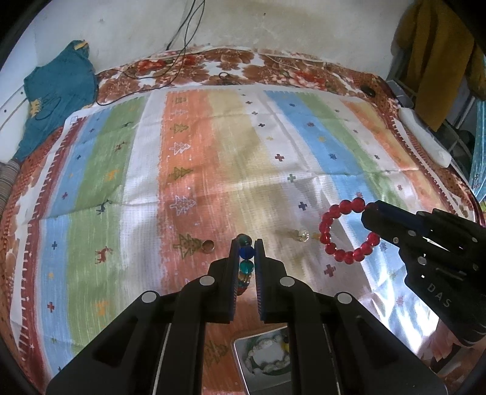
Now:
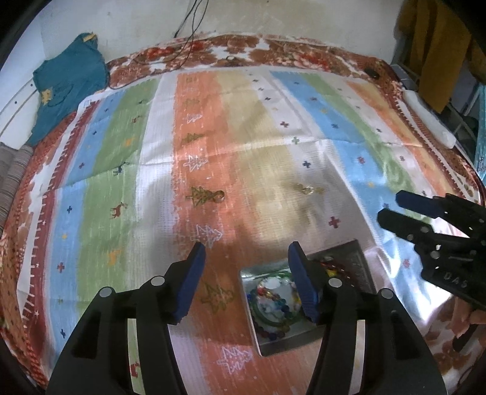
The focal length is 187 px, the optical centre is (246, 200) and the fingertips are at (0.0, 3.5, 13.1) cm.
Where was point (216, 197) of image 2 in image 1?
[206, 247]
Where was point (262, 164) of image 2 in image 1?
[255, 208]
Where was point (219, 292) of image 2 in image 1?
[212, 347]
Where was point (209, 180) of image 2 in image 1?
[197, 226]
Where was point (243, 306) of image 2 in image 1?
[234, 358]
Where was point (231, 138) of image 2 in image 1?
[222, 175]
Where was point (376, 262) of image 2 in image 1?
[370, 307]
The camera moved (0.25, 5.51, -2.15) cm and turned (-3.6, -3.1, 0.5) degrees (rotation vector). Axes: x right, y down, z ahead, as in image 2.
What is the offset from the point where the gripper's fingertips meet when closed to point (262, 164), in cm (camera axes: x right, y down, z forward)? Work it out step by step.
In image 1: (255, 208)
Lens distortion: small
Without the rotation = (255, 208) rotated by (3.6, 3.1, -0.5) degrees = (265, 196)
Shift in y = 196 - 164 = 32 px
Pixels from centre = 196 - 200 = -4 px
Depth = (focal length · move down - pixels from centre · move ahead) / shift = (187 · 5.51 - (-4) · (-2.15)) / 32 = (1030.37 - 8.6) / 32 = 1021.77 / 32 = 31.9 cm
Right of the camera = (x - centre x) · depth / focal length = (262 - 246) · 31.9 / 187 = 2.7 cm
Down from the camera = (y - centre y) · depth / focal length = (164 - 200) · 31.9 / 187 = -6.1 cm
Offset = (right, down, depth) - fingertips = (2.7, -6.1, 31.9) - (0.0, 3.5, 13.1) = (2.7, -9.6, 18.8) cm
Between the fingers? no
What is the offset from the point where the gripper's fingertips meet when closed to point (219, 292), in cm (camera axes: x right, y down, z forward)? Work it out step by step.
In image 1: (212, 347)
Lens distortion: too large to triangulate
Depth by eye ≈ 20.5 cm
Right of the camera ≈ -3.2 cm
Down from the camera ≈ 11.2 cm
Offset = (right, down, depth) - fingertips = (-3.2, 11.2, 20.5) - (0.0, 3.5, 13.1) = (-3.2, 7.7, 7.4) cm
Between the fingers? no
